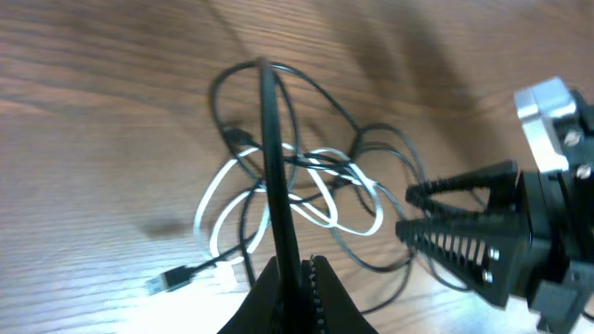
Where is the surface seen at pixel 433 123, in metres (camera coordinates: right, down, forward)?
(0.194, -0.063, 0.434)

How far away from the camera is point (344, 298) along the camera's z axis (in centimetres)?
6.7

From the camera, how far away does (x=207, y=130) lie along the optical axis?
28.4 cm

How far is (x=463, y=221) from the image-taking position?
0.603 feet

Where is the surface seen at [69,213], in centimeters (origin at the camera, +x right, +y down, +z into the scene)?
(-18.0, 3.6, 23.2)

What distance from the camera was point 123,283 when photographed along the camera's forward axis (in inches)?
9.77

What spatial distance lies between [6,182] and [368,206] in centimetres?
33.8

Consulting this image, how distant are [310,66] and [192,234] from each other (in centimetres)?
21.7

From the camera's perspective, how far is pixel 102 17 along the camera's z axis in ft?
0.811

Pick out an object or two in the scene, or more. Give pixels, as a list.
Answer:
- black cable (270, 159)

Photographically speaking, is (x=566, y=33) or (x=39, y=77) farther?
(x=566, y=33)

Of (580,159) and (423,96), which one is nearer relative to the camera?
(580,159)

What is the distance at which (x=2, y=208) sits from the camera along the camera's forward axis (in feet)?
0.703

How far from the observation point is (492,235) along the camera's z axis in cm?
17.0

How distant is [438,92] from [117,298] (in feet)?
1.506

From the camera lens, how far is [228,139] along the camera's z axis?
294 millimetres

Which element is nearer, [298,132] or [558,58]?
[298,132]

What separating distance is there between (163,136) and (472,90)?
46.3 centimetres
